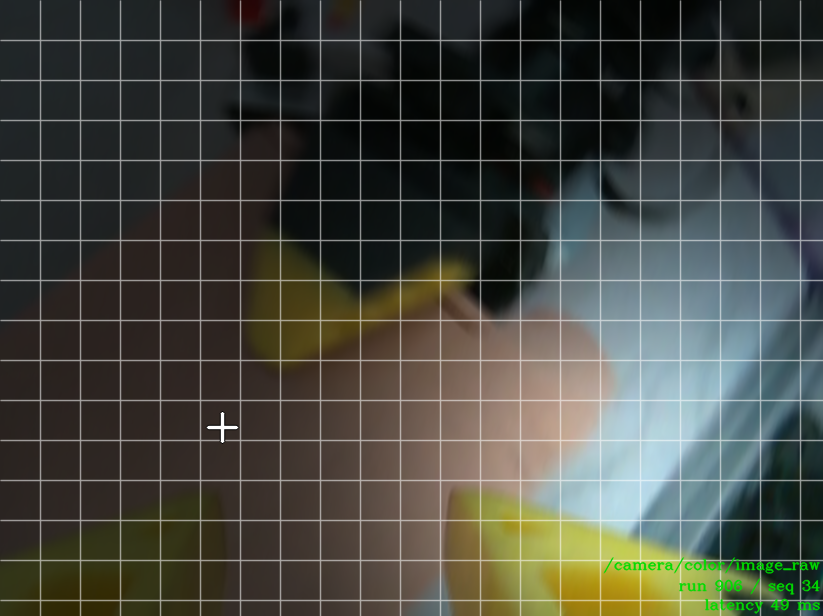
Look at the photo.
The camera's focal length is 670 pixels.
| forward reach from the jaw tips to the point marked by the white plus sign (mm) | 79 |
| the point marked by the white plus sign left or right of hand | left |
